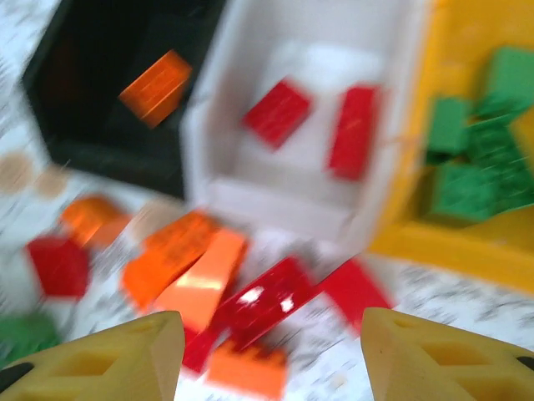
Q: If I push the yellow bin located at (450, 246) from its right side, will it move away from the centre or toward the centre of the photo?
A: toward the centre
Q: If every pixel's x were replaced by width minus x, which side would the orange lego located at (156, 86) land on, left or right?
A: right
